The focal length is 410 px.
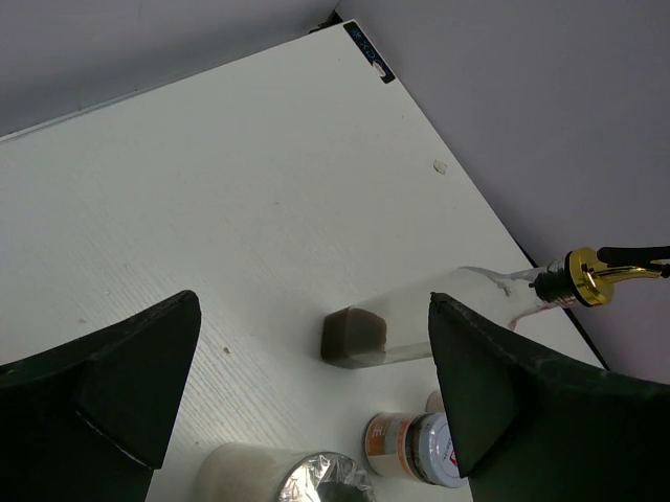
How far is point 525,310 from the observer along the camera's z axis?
0.872ft

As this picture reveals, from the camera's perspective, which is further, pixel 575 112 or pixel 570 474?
pixel 575 112

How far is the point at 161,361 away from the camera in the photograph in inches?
4.57

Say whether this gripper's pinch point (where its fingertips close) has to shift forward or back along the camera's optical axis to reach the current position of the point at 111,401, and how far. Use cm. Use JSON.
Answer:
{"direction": "back", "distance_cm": 5.9}

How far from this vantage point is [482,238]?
0.640 metres

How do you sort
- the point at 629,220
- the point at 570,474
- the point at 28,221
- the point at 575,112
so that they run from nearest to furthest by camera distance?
1. the point at 570,474
2. the point at 28,221
3. the point at 575,112
4. the point at 629,220

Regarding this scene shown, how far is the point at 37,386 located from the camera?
0.067 m

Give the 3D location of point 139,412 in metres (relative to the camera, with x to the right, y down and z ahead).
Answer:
(-0.047, 0.040, 0.103)

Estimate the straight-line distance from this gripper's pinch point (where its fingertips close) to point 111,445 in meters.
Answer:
0.077

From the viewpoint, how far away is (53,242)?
0.329m

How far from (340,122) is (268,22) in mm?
164

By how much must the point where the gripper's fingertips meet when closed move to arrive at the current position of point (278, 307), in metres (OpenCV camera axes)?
(-0.043, 0.037, 0.268)

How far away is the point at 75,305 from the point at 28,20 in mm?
215

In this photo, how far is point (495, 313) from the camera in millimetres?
278

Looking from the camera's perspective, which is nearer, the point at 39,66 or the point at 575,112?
the point at 39,66

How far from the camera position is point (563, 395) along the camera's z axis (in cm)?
6.3

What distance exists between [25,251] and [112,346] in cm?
29.3

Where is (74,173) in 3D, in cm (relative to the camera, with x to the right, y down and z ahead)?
(-22.0, -7.1, 35.4)

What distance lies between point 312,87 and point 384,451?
0.445m

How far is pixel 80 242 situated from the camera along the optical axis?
33.9 centimetres

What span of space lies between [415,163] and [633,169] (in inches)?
11.65

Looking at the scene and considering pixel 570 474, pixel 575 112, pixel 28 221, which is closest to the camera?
pixel 570 474

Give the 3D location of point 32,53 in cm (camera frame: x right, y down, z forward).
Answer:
(-23.5, -16.1, 32.5)

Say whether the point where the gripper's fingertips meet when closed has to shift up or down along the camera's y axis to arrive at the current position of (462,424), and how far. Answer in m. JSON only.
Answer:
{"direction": "down", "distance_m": 0.030}

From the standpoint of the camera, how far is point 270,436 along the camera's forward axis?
37.2cm

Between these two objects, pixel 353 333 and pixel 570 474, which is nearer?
pixel 570 474
